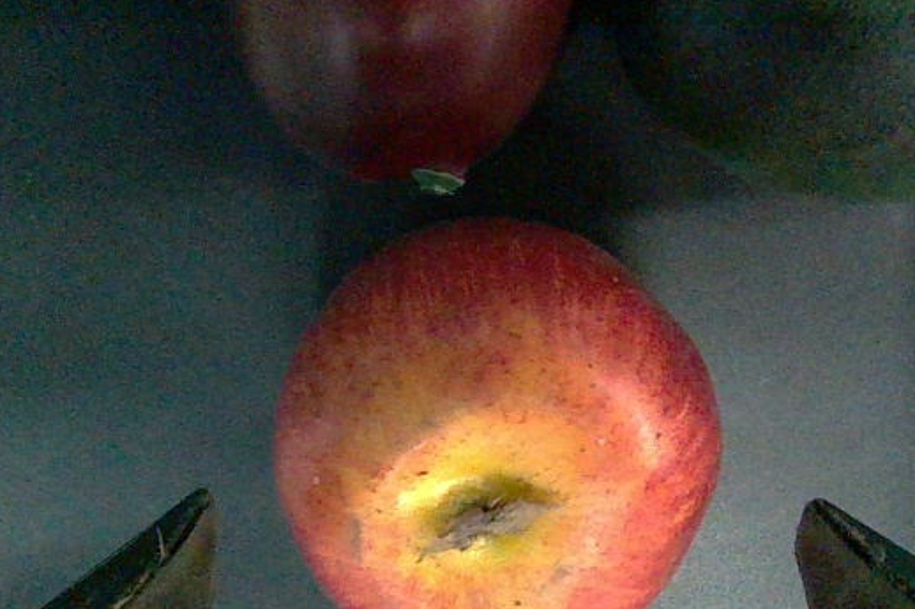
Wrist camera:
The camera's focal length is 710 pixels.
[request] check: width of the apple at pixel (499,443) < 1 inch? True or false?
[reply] false
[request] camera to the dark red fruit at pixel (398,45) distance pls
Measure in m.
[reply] Estimated at 0.099 meters.
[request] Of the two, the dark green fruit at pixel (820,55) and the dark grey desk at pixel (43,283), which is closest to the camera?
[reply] The dark green fruit is closer to the camera.
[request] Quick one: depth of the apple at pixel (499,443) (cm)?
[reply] Close to 10.1 centimeters.
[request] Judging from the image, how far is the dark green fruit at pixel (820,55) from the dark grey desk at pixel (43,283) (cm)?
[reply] Around 16.0 centimeters, point to point.
